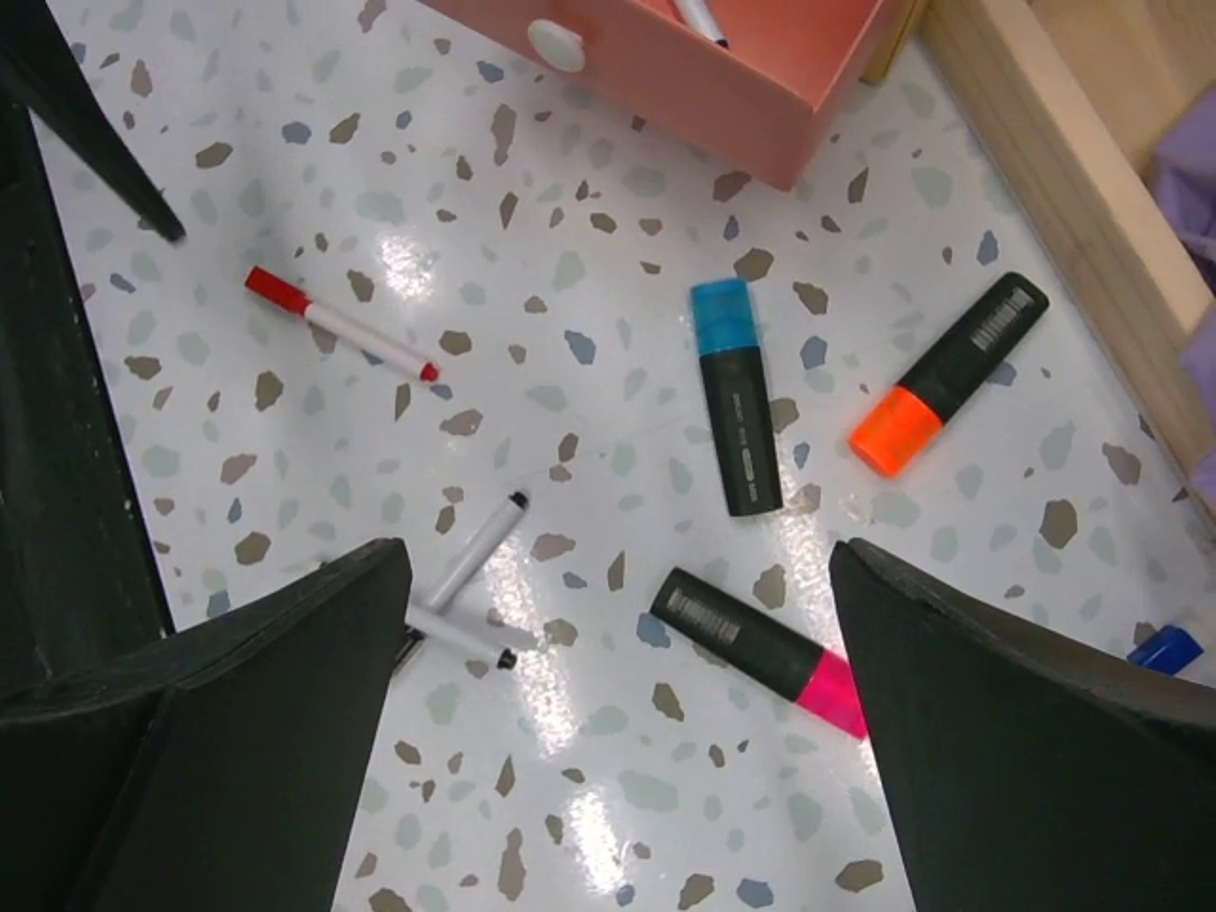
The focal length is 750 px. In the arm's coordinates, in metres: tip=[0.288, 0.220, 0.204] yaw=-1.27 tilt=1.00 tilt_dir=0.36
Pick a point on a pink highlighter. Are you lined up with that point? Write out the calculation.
Pink highlighter: pixel (745, 637)
Going straight down, the gripper lands at: (660, 558)
Error right in the image ≈ 0.037 m
Error up in the image ≈ -0.033 m
Image right, in the arm's axes = (cos(yaw), sin(yaw)) = (cos(-1.27), sin(-1.27)) = (0.296, -0.955)
Image up, in the arm's axes = (-sin(yaw), cos(yaw)) = (0.955, 0.296)
Move = error right × image right + error up × image up = 0.037 × (0.296, -0.955) + (-0.033) × (0.955, 0.296) = (-0.021, -0.045) m
New position = tip + move = (0.288, 0.220) + (-0.021, -0.045) = (0.267, 0.175) m
Distance to move = √((-0.021)² + (-0.045)²) = 0.050 m
Lined up (within 0.02 m)? 0.050 ≥ 0.02, so no
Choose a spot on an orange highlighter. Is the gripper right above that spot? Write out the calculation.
Orange highlighter: pixel (926, 398)
Going straight down, the gripper lands at: (660, 558)
Error right in the image ≈ 0.114 m
Error up in the image ≈ 0.068 m
Image right, in the arm's axes = (cos(yaw), sin(yaw)) = (cos(-1.27), sin(-1.27)) = (0.296, -0.955)
Image up, in the arm's axes = (-sin(yaw), cos(yaw)) = (0.955, 0.296)
Move = error right × image right + error up × image up = 0.114 × (0.296, -0.955) + 0.068 × (0.955, 0.296) = (0.099, -0.089) m
New position = tip + move = (0.288, 0.220) + (0.099, -0.089) = (0.387, 0.131) m
Distance to move = √(0.099² + (-0.089)²) = 0.133 m
Lined up (within 0.02 m)? 0.133 ≥ 0.02, so no
